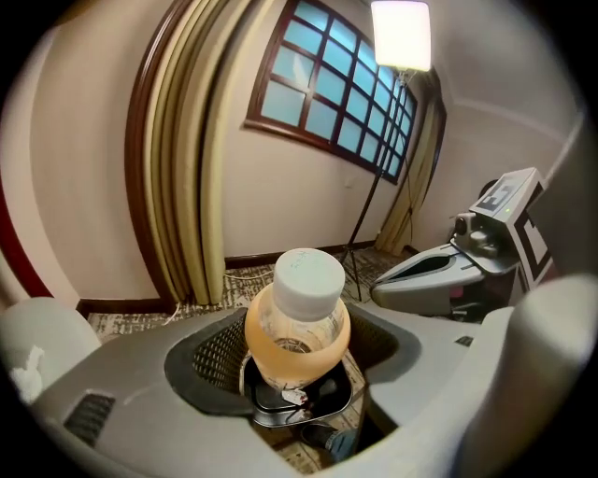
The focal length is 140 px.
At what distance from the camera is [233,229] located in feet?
2.779

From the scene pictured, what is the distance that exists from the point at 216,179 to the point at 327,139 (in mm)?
803

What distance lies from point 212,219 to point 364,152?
128.8 centimetres

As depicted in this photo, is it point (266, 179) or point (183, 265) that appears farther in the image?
point (266, 179)

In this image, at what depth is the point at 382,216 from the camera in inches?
67.29

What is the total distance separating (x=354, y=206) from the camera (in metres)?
1.302

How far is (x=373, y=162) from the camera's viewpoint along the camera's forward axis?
3.784 ft

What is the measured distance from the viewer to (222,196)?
71.6 centimetres

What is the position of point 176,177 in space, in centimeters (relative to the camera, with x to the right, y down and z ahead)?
(-41.3, -20.3, 37.9)

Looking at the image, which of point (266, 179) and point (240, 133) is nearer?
point (240, 133)

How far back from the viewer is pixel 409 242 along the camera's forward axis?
2134 millimetres

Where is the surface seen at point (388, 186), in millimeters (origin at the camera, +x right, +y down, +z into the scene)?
(1097, -599, 1450)

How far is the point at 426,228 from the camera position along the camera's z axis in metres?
1.837

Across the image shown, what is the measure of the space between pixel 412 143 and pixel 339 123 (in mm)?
1382

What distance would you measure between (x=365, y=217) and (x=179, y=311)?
71.83 inches

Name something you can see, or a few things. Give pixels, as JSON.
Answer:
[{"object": "bottle", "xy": [297, 318]}, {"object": "black trash bin", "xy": [301, 410]}]

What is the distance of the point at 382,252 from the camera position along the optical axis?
74.01 inches
